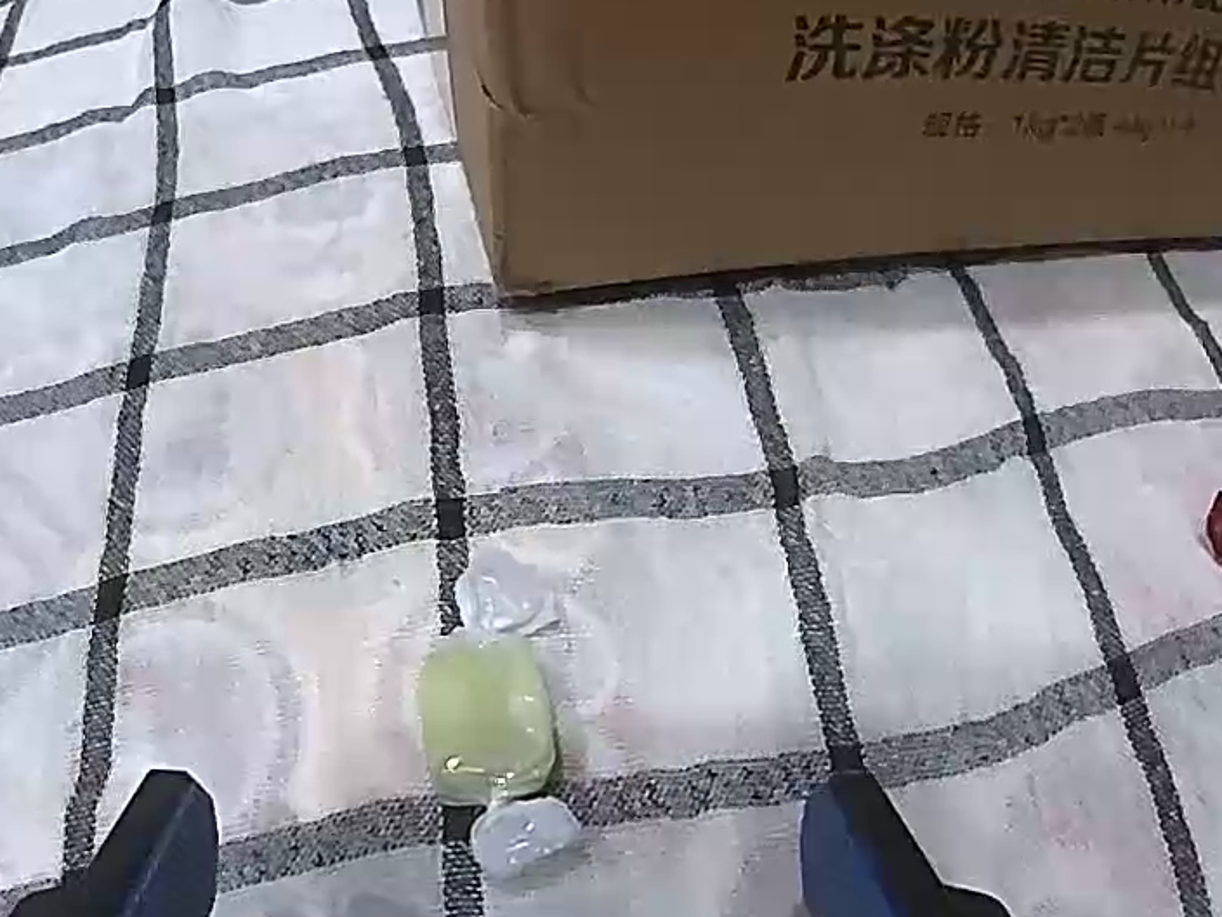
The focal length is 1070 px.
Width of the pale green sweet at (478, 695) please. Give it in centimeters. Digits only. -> 1.9
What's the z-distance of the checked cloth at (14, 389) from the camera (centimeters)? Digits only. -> 20.7
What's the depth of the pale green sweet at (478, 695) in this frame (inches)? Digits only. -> 6.1
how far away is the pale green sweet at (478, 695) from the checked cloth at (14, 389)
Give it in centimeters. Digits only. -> 12.4
